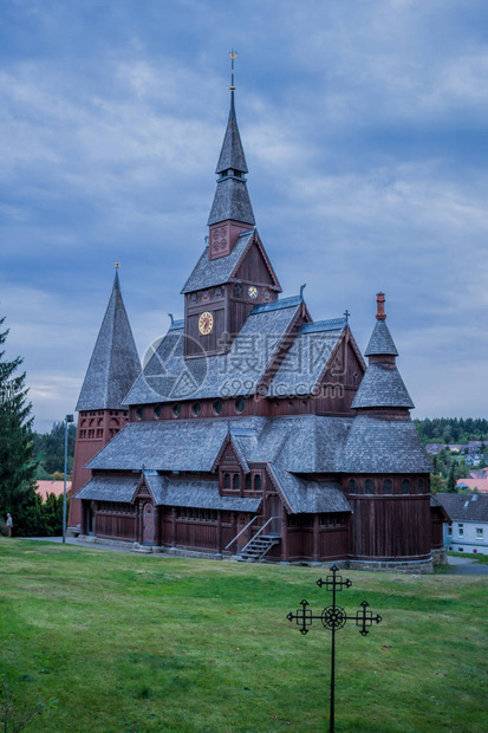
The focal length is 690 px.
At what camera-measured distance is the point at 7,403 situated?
2100 inches

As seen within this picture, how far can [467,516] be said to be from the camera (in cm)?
7544

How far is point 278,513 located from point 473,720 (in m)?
22.4

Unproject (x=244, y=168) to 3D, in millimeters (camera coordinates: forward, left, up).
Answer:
(49500, 0, 14288)

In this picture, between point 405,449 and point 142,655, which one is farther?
point 405,449

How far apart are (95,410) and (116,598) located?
118 ft

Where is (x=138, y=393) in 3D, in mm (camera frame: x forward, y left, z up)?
(50969, 7817, -1976)

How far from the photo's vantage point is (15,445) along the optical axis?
171 feet

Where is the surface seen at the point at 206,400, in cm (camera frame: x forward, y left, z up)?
(4416, 243, -217)

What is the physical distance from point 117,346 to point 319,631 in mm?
41710

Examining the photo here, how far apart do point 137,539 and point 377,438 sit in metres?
17.2

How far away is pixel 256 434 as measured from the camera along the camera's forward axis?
39.2 m

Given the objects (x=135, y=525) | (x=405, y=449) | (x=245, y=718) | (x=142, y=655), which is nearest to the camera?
(x=245, y=718)

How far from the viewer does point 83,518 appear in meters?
50.8

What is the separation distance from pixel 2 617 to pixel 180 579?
403 inches

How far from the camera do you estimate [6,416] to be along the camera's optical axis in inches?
2034

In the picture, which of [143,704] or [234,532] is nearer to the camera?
[143,704]

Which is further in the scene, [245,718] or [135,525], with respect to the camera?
[135,525]

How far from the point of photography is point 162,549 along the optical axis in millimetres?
41656

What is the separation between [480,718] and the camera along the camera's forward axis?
1296 centimetres

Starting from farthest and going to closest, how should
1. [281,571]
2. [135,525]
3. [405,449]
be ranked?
[135,525] > [405,449] > [281,571]

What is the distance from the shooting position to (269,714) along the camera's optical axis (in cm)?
1248

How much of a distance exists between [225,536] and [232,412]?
25.9 feet
